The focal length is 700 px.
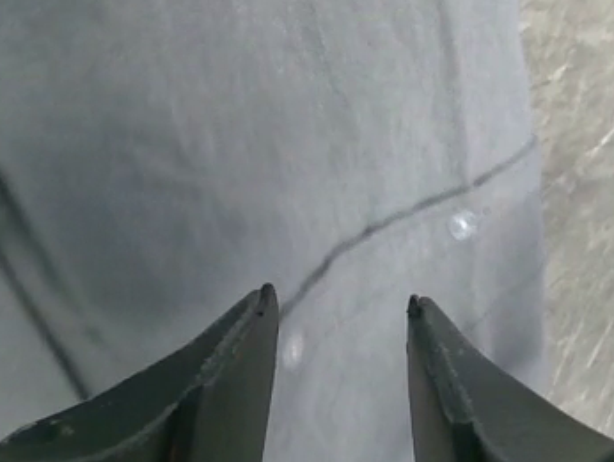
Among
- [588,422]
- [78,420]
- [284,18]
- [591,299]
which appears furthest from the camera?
[588,422]

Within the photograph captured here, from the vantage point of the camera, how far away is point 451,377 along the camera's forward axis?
95 millimetres

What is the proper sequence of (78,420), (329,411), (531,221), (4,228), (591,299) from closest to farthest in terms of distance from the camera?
(78,420)
(4,228)
(329,411)
(531,221)
(591,299)

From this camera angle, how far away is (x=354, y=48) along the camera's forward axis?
22.8 cm

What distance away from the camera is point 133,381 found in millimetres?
97

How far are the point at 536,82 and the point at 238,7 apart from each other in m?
0.206

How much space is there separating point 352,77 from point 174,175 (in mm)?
69

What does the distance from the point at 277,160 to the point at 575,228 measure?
27.2 centimetres

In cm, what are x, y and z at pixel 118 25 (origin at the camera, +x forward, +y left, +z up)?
(18.0, 4.8, 5.2)

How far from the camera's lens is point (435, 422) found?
0.290 feet

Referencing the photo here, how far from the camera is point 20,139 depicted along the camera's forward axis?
17.6 centimetres

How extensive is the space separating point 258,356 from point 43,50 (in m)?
0.097

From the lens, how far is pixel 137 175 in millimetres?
196

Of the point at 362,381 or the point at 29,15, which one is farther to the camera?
the point at 362,381

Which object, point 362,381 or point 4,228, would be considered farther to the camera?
point 362,381

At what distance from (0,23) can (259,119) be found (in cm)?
7.6

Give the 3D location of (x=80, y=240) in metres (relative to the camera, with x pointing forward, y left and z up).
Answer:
(0.194, 0.061, -0.003)

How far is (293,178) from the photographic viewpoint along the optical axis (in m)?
0.225

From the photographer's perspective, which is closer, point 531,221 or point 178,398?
point 178,398

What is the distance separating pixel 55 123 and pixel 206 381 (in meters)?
0.108

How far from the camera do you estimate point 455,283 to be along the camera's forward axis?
274 millimetres

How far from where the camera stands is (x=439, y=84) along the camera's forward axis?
0.807ft

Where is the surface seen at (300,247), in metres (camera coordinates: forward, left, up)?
(0.231, 0.002, -0.006)
